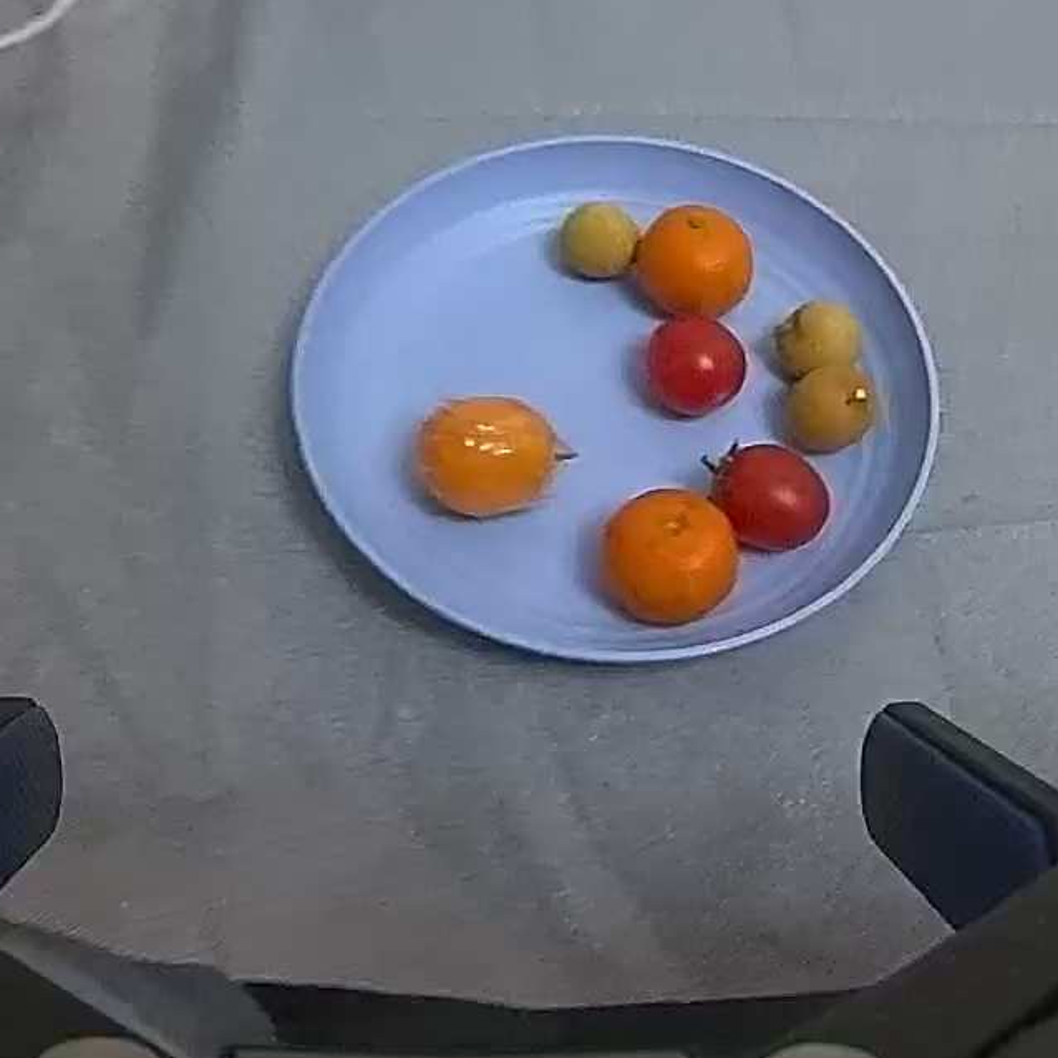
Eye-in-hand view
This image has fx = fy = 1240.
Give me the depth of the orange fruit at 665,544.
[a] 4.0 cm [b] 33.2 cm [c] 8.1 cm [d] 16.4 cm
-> b
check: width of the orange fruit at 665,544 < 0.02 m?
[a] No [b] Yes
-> a
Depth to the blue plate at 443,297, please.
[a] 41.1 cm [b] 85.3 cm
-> a
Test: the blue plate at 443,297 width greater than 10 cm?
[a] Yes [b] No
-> a
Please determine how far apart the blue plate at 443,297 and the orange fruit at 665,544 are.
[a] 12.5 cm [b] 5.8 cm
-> a
